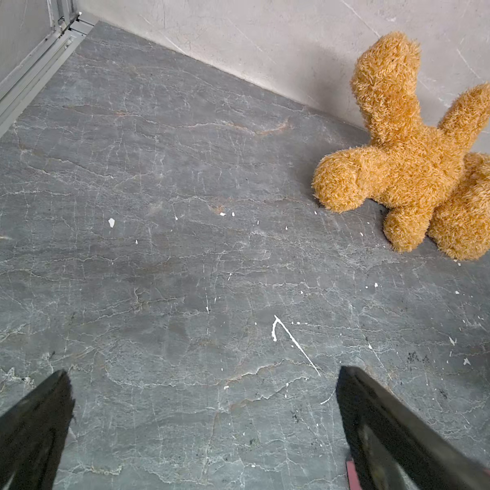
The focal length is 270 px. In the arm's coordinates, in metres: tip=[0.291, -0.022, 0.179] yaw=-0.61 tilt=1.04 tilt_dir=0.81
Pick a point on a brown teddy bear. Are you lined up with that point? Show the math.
Brown teddy bear: at (482, 213)
Going straight down, the gripper lands at: (158, 403)
Offset right in the image ≈ 0.378 m
Offset up in the image ≈ 0.194 m
Image right, in the arm's axes = (cos(yaw), sin(yaw)) = (cos(-0.61), sin(-0.61)) = (0.820, -0.573)
Image up, in the arm's axes = (-sin(yaw), cos(yaw)) = (0.573, 0.820)
Move = offset right × image right + offset up × image up = 0.378 × (0.820, -0.573) + 0.194 × (0.573, 0.820) = (0.421, -0.058) m
Target = tip + move = (0.291, -0.022) + (0.421, -0.058) = (0.712, -0.080) m
Length of the move = √(0.421² + (-0.058)²) = 0.425 m
Lined up (within 0.02 m)? 0.425 ≥ 0.02, so no
